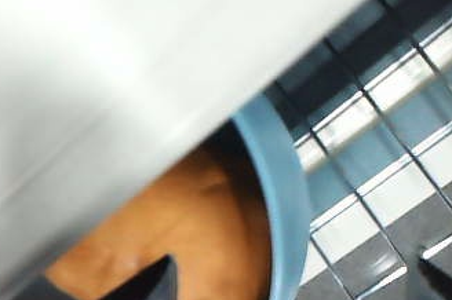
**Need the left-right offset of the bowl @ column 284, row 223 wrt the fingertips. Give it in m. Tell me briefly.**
About 0.003 m to the left.

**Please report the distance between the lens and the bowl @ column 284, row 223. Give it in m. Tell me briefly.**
It's 0.152 m away.

